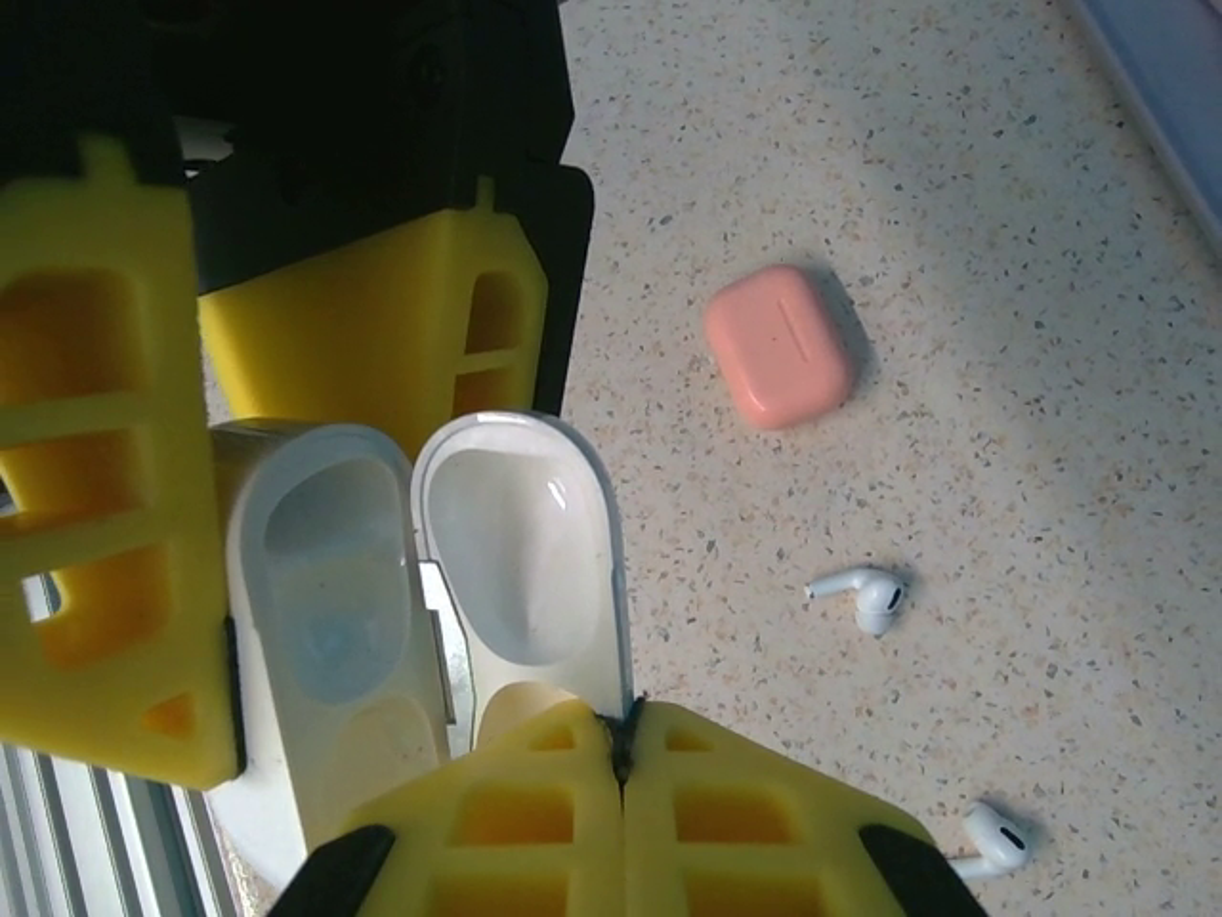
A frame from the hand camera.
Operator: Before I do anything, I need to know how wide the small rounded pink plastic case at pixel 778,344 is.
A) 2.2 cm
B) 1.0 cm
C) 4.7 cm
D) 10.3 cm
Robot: C
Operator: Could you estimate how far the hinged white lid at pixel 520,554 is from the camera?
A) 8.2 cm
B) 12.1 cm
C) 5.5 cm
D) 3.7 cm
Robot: A
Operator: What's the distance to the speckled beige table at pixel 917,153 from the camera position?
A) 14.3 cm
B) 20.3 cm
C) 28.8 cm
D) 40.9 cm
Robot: C
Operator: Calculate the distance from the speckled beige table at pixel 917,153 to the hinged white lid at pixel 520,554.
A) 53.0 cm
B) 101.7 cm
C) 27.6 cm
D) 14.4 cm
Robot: C
